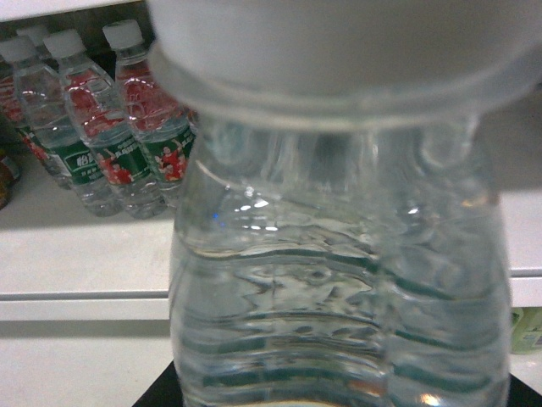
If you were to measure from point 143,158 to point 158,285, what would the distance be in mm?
152

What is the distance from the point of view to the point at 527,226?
1.120 ft

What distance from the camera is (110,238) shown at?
0.438 m

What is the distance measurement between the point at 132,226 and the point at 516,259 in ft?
1.439

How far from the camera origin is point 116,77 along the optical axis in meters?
0.337

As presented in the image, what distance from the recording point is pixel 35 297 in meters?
0.390

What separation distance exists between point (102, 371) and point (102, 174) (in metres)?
0.362

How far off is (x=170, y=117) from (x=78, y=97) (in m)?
0.096

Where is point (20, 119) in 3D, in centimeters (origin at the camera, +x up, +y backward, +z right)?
(12.6, -45.7, -34.9)

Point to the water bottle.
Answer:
(339, 279)

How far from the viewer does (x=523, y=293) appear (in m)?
0.307

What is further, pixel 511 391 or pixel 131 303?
pixel 131 303

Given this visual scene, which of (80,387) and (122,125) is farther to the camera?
(80,387)

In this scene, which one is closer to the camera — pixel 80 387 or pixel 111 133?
pixel 111 133

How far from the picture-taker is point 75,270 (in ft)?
1.331

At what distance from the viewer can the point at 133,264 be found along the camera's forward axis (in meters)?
0.398

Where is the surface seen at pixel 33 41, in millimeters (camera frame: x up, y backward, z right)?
(183, -360, -261)

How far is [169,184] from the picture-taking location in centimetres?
40.2
